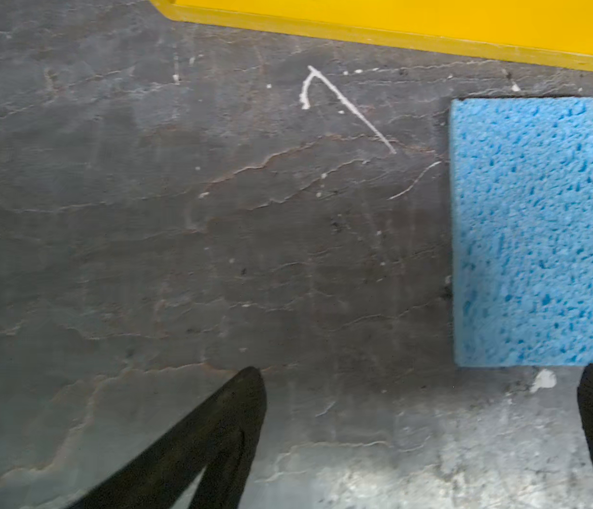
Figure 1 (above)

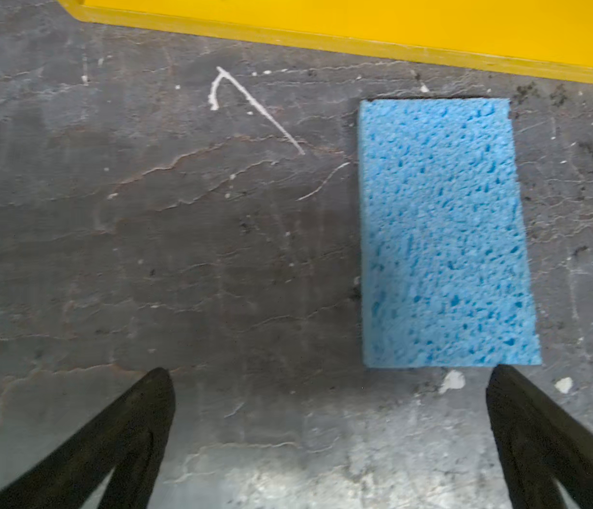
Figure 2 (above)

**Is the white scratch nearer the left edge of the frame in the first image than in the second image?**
no

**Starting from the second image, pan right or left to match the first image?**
left

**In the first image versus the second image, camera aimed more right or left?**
left

